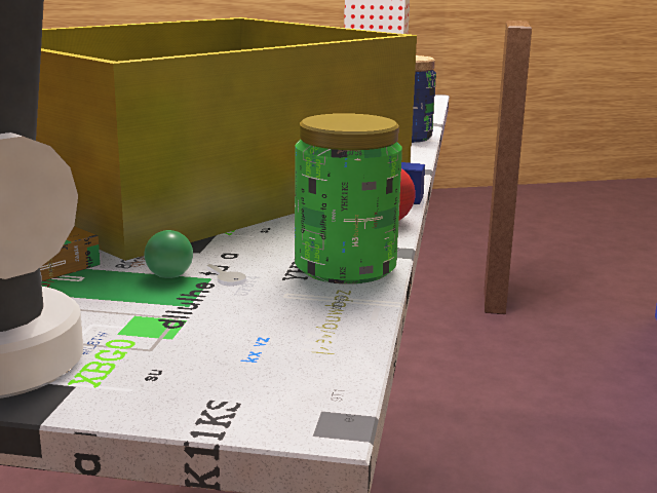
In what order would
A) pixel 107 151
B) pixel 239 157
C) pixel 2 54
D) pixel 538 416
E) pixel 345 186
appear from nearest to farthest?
pixel 2 54 → pixel 345 186 → pixel 107 151 → pixel 239 157 → pixel 538 416

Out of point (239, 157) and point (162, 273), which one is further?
point (239, 157)

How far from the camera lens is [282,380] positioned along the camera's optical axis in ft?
1.821

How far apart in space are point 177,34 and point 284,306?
55.1cm

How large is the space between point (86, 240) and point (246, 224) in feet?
0.579

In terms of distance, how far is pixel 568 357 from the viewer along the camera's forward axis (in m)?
2.336

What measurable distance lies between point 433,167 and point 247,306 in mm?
512

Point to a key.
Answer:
[228,276]

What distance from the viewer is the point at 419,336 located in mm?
2450

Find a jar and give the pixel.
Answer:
(347, 197)

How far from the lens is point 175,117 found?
0.762 m

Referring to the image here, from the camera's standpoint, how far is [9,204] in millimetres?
503

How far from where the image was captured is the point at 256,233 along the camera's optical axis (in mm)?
837

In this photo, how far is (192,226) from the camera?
806 mm

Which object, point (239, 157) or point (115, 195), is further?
point (239, 157)

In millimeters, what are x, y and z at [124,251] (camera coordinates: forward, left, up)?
(756, 177, -4)

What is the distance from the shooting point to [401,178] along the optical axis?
84.9 centimetres

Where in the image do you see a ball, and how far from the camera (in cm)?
(168,254), 69.8 cm

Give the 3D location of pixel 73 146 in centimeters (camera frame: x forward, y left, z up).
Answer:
(77.6, 22.8, 8.9)

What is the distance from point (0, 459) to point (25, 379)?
0.048 m
